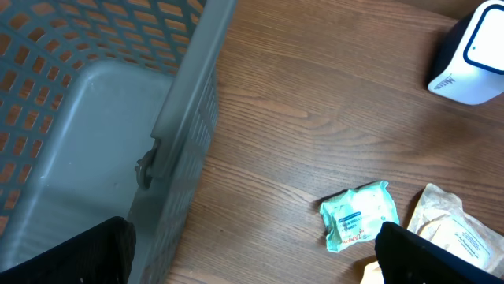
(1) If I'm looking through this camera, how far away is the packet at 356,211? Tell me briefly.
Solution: 14.4 in from the camera.
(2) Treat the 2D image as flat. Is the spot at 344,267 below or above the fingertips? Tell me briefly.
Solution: In the 2D image, the spot at 344,267 is below the fingertips.
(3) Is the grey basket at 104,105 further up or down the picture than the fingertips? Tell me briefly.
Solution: In the picture, the grey basket at 104,105 appears further up.
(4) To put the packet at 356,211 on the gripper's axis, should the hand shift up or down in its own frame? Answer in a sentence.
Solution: In the gripper's own frame, pointing straight at the packet at 356,211 requires the gripper to move down.
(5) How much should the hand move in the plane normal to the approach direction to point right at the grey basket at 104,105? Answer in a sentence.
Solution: Move the gripper 9.1 in left and 2.0 in down.
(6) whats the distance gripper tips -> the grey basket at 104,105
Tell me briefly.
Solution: About 15.3 in.
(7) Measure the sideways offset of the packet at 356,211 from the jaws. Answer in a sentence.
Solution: It comes to 5.9 in right.
